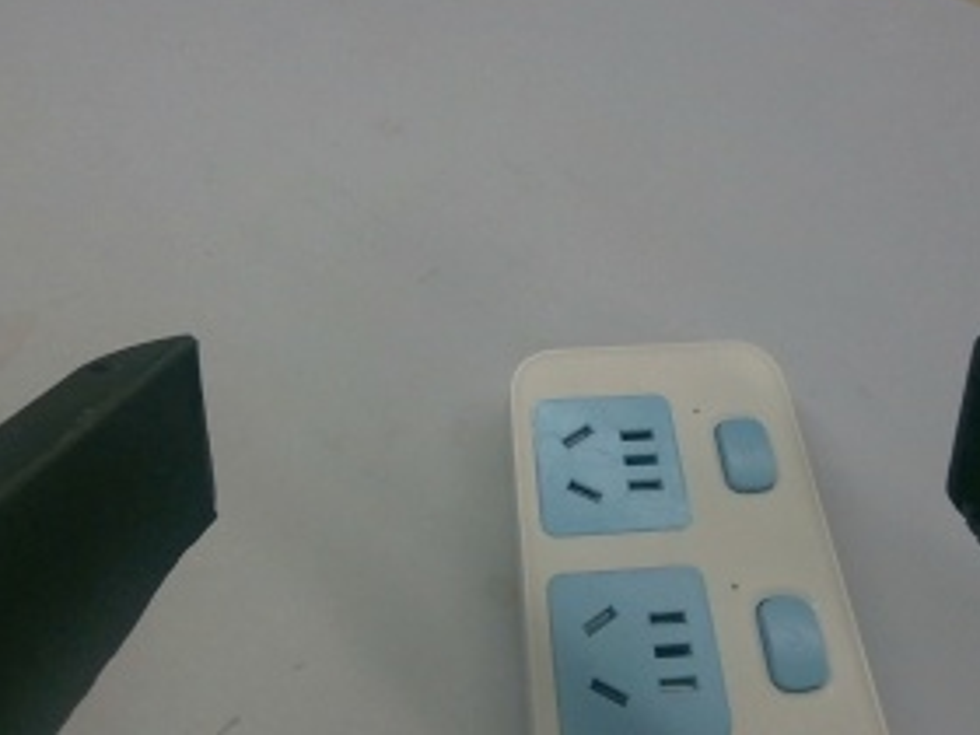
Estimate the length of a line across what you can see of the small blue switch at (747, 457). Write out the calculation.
True size ~ 1.7 cm
Edge pixels: (738, 421), (756, 492)
Size in pixels = sqrt((756 - 738)**2 + (492 - 421)**2) = 73 px
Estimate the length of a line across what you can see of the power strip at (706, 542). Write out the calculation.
True size ~ 6.9 cm
Edge pixels: (523, 552), (827, 536)
Size in pixels = sqrt((827 - 523)**2 + (552 - 536)**2) = 304 px
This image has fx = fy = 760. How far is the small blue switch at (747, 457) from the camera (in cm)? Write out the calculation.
Distance from the camera = focal length * true size / size in pixels = 760 * 1.7 / 73 = 17.7 cm
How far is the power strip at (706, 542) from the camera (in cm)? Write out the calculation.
Distance from the camera = focal length * true size / size in pixels = 760 * 6.9 / 304 = 17.2 cm
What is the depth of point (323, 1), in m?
0.324
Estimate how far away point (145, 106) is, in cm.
28.6
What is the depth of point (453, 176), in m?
0.270
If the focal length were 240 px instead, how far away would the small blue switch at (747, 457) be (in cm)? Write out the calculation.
Distance from the camera = focal length * true size / size in pixels = 240 * 1.7 / 73 = 5.6 cm
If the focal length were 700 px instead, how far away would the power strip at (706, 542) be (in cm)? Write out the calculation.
Distance from the camera = focal length * true size / size in pixels = 700 * 6.9 / 304 = 15.9 cm
